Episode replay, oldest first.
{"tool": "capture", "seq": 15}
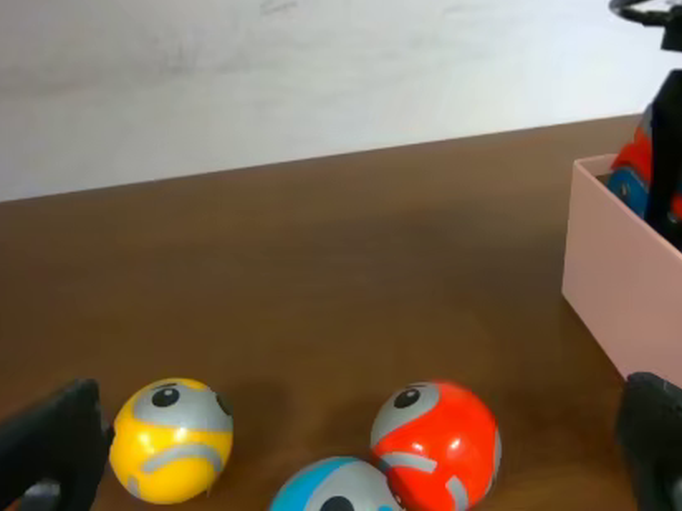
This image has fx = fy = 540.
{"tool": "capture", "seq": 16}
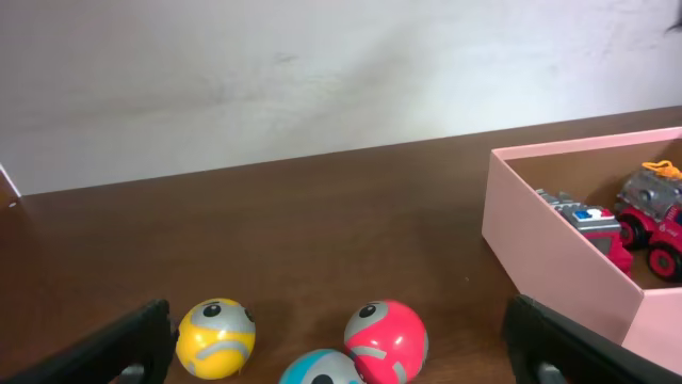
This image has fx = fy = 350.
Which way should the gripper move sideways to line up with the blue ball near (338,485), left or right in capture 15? left
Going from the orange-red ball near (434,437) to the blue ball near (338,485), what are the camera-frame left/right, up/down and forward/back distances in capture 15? left: 39 millimetres, down: 10 millimetres, back: 21 millimetres
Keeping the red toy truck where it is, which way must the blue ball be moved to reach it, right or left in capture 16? right
